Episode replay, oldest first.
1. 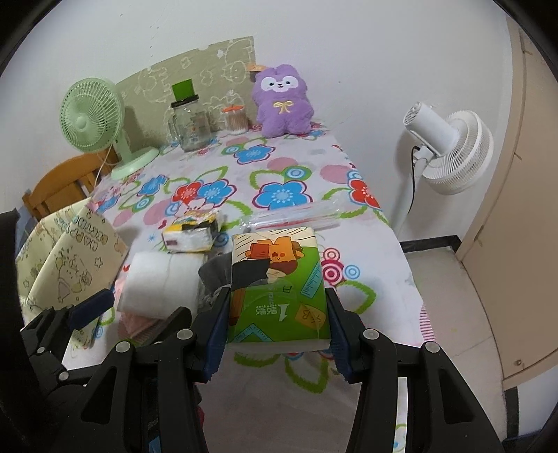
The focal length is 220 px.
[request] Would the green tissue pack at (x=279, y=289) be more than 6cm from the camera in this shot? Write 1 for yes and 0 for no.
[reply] 1
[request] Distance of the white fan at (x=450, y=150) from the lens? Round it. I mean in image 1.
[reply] 41cm
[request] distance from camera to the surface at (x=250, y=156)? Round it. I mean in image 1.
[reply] 40cm
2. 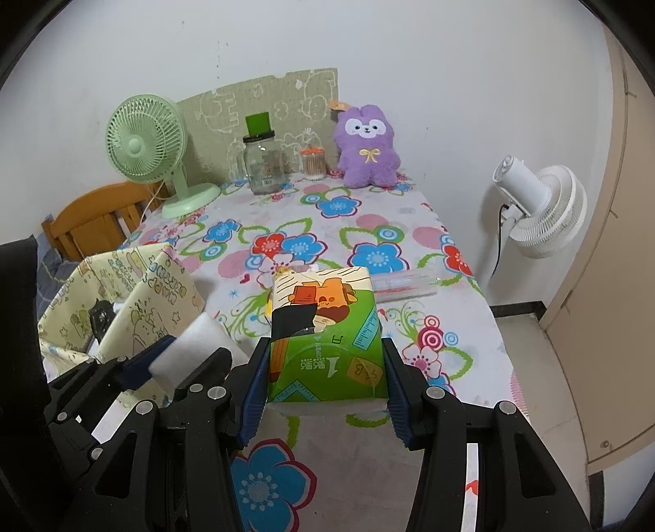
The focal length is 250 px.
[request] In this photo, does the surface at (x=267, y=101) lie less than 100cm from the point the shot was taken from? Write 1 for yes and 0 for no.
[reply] 1
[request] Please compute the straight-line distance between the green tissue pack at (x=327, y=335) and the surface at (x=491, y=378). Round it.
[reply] 19cm
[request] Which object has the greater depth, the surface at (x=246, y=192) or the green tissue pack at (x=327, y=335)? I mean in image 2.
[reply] the surface at (x=246, y=192)
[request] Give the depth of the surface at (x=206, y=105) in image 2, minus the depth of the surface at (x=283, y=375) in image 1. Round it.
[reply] 36cm
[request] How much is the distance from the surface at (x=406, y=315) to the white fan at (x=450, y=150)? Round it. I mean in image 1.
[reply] 54cm
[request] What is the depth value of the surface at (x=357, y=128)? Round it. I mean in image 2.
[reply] 48cm
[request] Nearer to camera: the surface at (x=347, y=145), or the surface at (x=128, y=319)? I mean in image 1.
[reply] the surface at (x=128, y=319)
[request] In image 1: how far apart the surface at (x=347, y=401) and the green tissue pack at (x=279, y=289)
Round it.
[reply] 10cm
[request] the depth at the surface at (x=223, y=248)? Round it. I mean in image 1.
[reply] 23cm
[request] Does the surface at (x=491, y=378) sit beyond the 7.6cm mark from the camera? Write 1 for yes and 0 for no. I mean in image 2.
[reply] 1
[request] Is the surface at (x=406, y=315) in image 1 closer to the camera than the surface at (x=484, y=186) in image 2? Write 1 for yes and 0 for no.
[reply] 1
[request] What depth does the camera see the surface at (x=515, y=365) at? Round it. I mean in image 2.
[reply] 87cm
